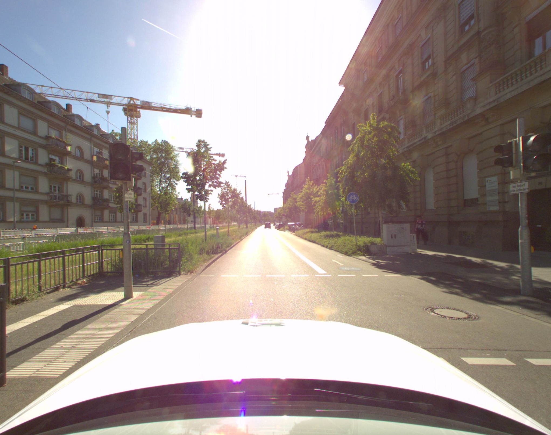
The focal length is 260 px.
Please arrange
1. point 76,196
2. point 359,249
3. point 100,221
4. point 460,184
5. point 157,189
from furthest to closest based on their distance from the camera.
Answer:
point 157,189
point 100,221
point 76,196
point 460,184
point 359,249

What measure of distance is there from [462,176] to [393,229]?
5589mm

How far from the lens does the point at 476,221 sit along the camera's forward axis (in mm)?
13773

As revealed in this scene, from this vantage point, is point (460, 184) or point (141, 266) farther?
point (460, 184)

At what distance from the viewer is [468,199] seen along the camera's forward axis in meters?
14.9

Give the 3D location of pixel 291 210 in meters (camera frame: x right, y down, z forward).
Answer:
(3.15, -1.35, 54.67)

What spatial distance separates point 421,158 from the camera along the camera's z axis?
17.3 m

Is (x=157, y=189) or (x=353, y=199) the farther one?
(x=157, y=189)

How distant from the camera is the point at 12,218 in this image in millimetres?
24205

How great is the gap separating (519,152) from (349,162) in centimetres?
694

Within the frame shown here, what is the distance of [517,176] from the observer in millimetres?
11699

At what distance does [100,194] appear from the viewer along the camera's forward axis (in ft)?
126

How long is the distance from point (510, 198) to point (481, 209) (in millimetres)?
1399

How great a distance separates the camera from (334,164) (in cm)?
3991

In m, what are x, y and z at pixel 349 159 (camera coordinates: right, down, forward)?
(4.18, -3.29, 15.39)

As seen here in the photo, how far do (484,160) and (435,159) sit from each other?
353 centimetres

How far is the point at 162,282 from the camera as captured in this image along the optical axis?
665 cm

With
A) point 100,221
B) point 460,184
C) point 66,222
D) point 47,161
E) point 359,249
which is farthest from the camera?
point 100,221

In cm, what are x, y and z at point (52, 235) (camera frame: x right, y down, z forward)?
(-1703, 138, 1873)

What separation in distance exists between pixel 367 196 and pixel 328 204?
11458mm

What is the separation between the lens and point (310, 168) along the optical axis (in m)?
60.3

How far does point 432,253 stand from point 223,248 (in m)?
9.90

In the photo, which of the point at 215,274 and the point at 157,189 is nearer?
the point at 215,274
